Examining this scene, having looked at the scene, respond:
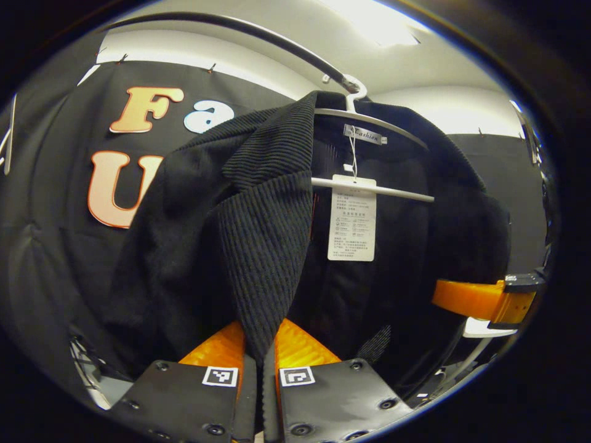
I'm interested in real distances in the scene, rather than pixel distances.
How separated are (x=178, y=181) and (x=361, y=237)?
0.576 ft

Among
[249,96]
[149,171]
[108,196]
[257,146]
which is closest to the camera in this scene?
[257,146]

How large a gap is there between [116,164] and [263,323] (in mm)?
726

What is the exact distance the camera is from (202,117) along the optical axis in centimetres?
67.0

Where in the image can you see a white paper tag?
(353, 219)

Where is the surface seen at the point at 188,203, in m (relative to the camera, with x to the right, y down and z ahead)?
(-0.082, -0.016, 0.135)

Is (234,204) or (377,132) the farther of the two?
(377,132)

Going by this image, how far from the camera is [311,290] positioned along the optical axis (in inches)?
7.34

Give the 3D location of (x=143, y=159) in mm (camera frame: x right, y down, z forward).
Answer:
(-513, -256, 500)

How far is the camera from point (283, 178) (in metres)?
0.118

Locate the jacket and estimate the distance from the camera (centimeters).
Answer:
(174, 247), 12.3 centimeters

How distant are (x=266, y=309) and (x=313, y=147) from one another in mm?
170

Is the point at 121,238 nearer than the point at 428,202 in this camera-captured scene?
No

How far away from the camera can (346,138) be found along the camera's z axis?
0.635 ft

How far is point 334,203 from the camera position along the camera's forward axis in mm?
184

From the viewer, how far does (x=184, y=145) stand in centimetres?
15.0

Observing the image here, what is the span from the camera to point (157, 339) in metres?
0.102

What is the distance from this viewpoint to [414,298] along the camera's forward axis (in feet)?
0.581
